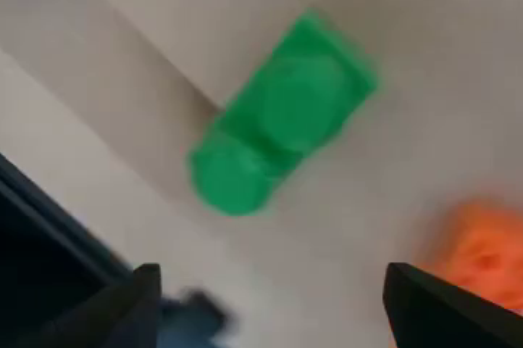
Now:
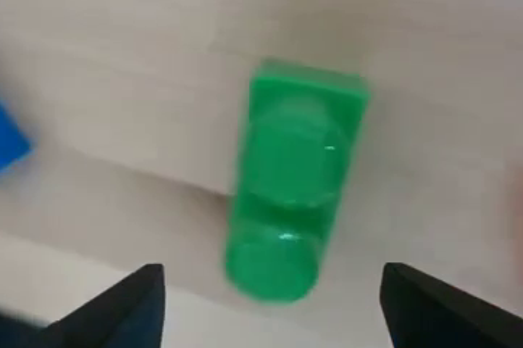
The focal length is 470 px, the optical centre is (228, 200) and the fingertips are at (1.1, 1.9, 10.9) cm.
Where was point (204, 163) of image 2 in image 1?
[212, 68]
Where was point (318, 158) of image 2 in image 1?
[320, 117]
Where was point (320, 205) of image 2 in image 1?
[300, 152]
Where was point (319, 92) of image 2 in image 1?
[344, 62]
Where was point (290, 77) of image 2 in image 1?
[329, 35]
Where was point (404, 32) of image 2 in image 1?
[426, 50]
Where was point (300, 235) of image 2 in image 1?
[272, 167]
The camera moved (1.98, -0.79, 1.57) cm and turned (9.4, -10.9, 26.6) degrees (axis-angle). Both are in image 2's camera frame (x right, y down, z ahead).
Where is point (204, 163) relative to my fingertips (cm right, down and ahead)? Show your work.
Same point in image 1: (212, 68)
Lens distortion: small
Without the rotation = (212, 68) rotated by (-9.4, 10.9, -26.6) degrees = (259, 146)
Disparity in x = 259 - 204 = 55 px
Pixels from centre = 259 - 228 = 31 px
Depth = (focal length * move right - pixels from centre * move ahead) / disparity = (470 * 1.98 - 31 * 1.57) / 55 = (930.6 - 48.67) / 55 = 881.93 / 55 = 16.0 cm
Right of the camera = (x - centre x) * depth / focal length = (204 - 228) * 16.0 / 470 = -0.8 cm
Down from the camera = (y - centre y) * depth / focal length = (163 - 200) * 16.0 / 470 = -1.3 cm
Offset = (right, down, depth) - fingertips = (-0.8, -1.3, 16.0) - (1.1, 1.9, 10.9) = (-1.9, -3.2, 5.1) cm
If I closed now, would that point be between the fingertips? no
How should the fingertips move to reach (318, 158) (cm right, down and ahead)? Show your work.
Same point in image 1: (320, 117)
Lens distortion: small
Without the rotation = (320, 117) rotated by (-9.4, 10.9, -26.6) degrees = (380, 136)
Disparity in x = 380 - 318 = 62 px
Pixels from centre = 380 - 228 = 152 px
Depth = (focal length * move right - pixels from centre * move ahead) / disparity = (470 * 1.98 - 152 * 1.57) / 62 = (930.6 - 238.64) / 62 = 691.96 / 62 = 11.2 cm
Right of the camera = (x - centre x) * depth / focal length = (318 - 228) * 11.2 / 470 = 2.1 cm
Down from the camera = (y - centre y) * depth / focal length = (158 - 200) * 11.2 / 470 = -1.0 cm
Offset = (right, down, depth) - fingertips = (2.1, -1.0, 11.2) - (1.1, 1.9, 10.9) = (1.0, -2.9, 0.3) cm
If I closed now, would that point be between the fingertips? no
